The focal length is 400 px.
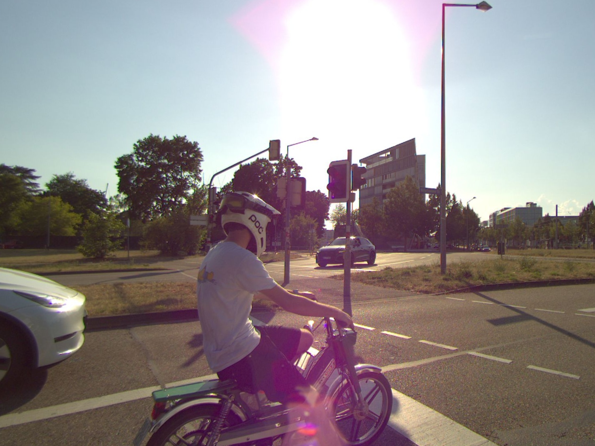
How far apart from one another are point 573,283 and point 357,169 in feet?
25.2

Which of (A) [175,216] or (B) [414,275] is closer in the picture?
(B) [414,275]

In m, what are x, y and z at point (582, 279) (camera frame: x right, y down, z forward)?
(9.39, 1.79, 12.44)

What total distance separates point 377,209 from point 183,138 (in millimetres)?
37192

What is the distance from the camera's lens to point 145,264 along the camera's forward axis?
2147cm

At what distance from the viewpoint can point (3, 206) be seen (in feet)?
236

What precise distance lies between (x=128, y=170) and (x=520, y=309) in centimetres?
7201

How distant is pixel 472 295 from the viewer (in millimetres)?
9242

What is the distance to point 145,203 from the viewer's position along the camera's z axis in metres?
71.7

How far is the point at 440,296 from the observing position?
912cm

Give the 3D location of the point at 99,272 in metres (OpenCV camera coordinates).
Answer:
(-8.24, 2.00, 17.34)

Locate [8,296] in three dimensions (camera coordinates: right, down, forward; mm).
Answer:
(-2544, 627, 3719)

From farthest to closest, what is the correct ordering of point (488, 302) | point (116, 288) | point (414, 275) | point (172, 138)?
point (172, 138), point (414, 275), point (116, 288), point (488, 302)

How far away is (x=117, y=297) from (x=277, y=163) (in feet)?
194

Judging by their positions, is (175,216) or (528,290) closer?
(528,290)

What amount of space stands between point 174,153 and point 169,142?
1996mm

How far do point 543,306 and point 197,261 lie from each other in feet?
26.4

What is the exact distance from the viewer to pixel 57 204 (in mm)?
70707

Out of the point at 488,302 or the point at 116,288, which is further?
the point at 116,288

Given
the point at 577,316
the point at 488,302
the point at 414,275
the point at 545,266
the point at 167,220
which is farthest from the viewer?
the point at 167,220

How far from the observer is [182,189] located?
269 ft

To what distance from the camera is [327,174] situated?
9.91 metres

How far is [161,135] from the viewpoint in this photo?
73389 millimetres
